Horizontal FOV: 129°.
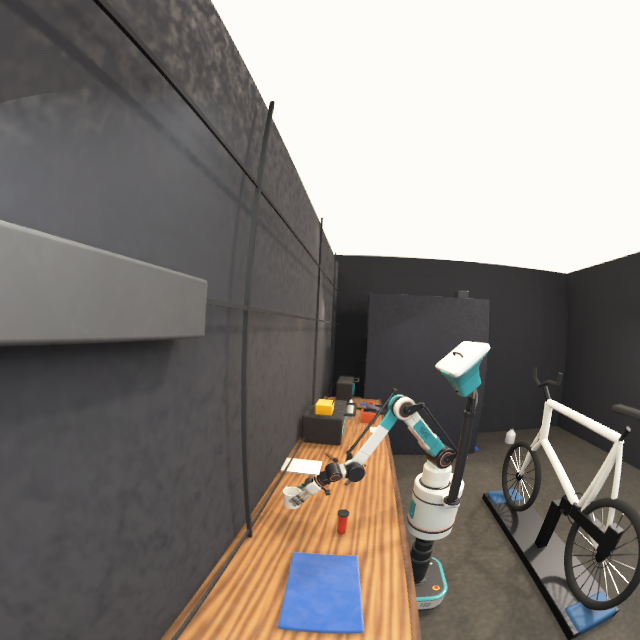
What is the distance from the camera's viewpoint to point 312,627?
521mm

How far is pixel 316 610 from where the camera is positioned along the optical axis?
0.601 m

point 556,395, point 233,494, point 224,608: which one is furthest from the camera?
point 556,395

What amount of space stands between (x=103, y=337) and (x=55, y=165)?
31.7cm

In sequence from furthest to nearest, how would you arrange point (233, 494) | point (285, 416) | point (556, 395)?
point (556, 395) → point (285, 416) → point (233, 494)

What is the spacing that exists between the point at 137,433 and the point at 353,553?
3.400 ft

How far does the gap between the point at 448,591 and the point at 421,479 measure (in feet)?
3.758

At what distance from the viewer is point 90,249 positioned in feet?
1.052

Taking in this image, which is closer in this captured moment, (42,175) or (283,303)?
(42,175)

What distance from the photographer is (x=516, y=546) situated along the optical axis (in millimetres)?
1464

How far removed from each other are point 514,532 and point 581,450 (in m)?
2.883

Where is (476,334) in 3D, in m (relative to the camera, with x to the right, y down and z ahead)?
(2.293, 0.212, 3.723)

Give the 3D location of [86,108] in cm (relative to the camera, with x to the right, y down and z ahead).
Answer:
(-43.8, -39.7, 29.3)

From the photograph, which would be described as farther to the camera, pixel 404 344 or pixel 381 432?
pixel 404 344

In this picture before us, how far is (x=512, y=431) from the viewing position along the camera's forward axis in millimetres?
3830

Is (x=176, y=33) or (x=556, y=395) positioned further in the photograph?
(x=556, y=395)

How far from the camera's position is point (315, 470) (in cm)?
173.6

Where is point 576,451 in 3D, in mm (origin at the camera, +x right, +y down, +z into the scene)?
(4219, 2163, 2938)

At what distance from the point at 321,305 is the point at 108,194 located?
286.5 centimetres

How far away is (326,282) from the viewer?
3576mm

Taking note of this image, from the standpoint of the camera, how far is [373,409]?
293.7 cm

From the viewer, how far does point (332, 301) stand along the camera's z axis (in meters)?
4.316

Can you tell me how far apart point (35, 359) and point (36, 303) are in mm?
140
